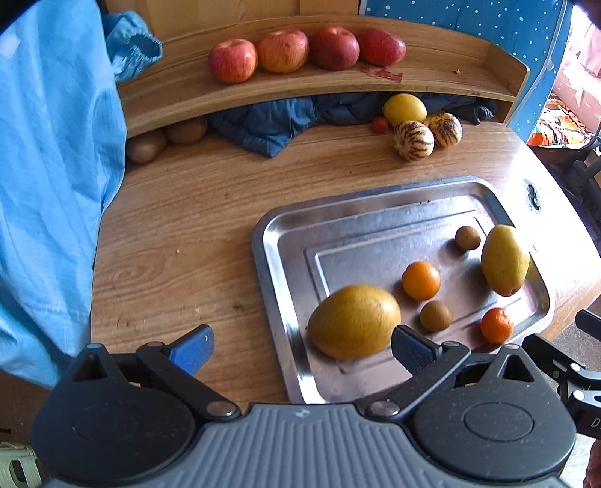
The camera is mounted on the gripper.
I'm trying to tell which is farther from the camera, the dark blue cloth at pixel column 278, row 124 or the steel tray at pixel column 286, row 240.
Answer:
The more distant is the dark blue cloth.
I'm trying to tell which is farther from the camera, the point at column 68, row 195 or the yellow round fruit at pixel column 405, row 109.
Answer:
The more distant is the yellow round fruit at pixel column 405, row 109.
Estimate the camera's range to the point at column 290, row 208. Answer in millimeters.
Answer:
It's 261 millimeters away.
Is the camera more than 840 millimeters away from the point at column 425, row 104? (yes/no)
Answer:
No
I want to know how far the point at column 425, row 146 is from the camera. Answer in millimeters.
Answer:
281 millimeters from the camera.
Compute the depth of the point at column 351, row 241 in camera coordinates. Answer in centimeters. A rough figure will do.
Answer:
I'd estimate 26 centimeters.
